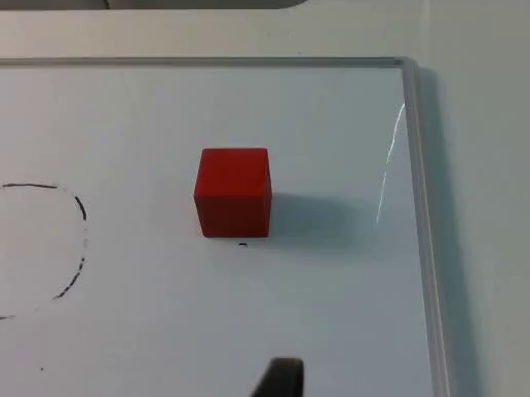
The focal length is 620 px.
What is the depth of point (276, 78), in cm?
61.1
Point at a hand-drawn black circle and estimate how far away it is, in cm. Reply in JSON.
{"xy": [72, 239], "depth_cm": 48.0}
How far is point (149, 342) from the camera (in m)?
0.423
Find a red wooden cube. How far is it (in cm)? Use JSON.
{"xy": [233, 193], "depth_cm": 43.9}
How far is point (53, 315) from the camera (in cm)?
43.8
